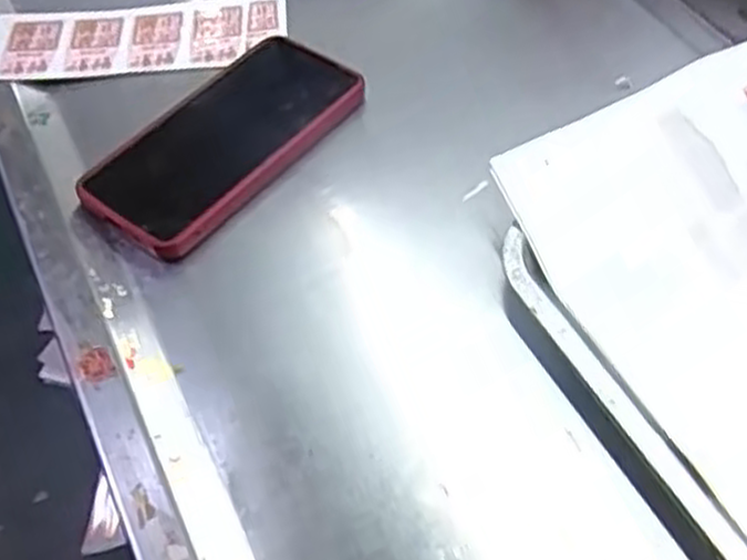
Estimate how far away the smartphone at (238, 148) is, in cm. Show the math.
Edge pixels: (118, 230), (341, 63)
Physical span across the view ≈ 16.0 cm
Apparent span = sqrt((341 - 118)^2 + (230 - 63)^2) = 279 px
Focal length ≈ 860 px
Distance = focal length * physical span / apparent span = 860 * 16.0 / 279 = 49.3 cm
